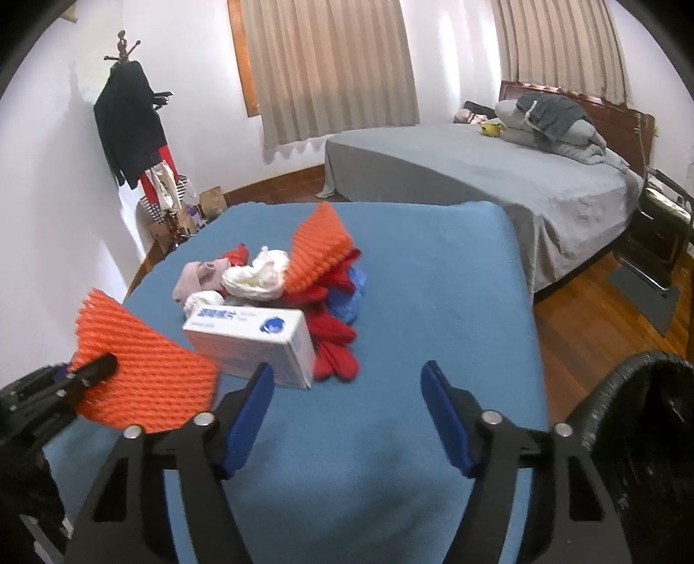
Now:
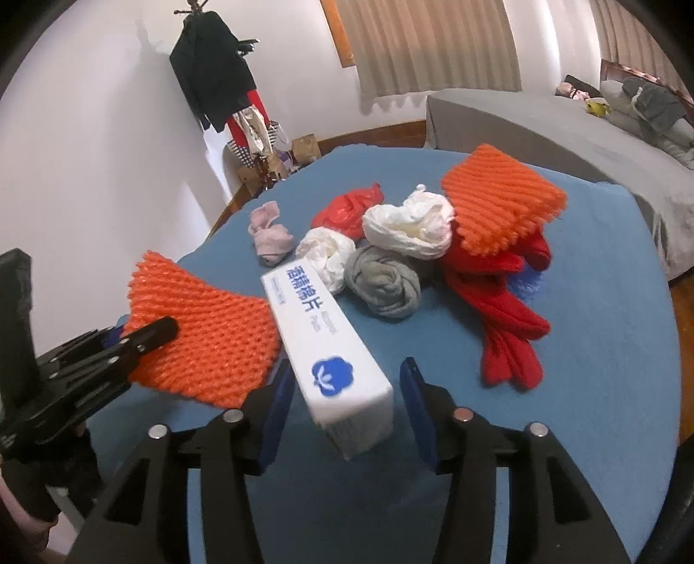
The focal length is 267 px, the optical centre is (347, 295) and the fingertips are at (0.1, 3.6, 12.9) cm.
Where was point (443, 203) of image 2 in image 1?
[276, 259]
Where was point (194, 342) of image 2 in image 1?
[133, 379]
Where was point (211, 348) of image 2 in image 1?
[148, 384]
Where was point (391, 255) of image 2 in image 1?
[244, 300]
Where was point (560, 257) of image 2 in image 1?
[392, 278]
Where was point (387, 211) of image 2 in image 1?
[235, 271]
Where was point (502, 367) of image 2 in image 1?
[324, 367]
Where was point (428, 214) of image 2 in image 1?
[262, 269]
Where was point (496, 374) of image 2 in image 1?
[320, 371]
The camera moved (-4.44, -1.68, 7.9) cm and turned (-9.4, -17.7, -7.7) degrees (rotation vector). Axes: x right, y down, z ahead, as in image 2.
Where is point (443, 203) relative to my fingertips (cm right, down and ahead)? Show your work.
Same point in image 1: (276, 259)
Lens distortion: too large to triangulate
Depth by eye ≈ 14.9 cm
Right of the camera ≈ 5.8 cm
Down from the camera ≈ -5.6 cm
Offset = (right, down, depth) − fingertips = (5.8, -5.6, 14.9) − (0.1, 3.6, 12.9) = (5.7, -9.2, 2.0) cm
Would the fingertips close on that exact spot? no
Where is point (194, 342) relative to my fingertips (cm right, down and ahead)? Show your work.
Same point in image 1: (133, 379)
Lens distortion: too large to triangulate
Depth by eye ≈ 16.7 cm
Right of the camera ≈ -11.0 cm
Down from the camera ≈ 3.4 cm
Offset = (right, down, depth) − fingertips = (-11.0, 3.4, 16.7) − (0.1, 3.6, 12.9) = (-11.1, -0.2, 3.8) cm
Would the fingertips close on that exact spot? no
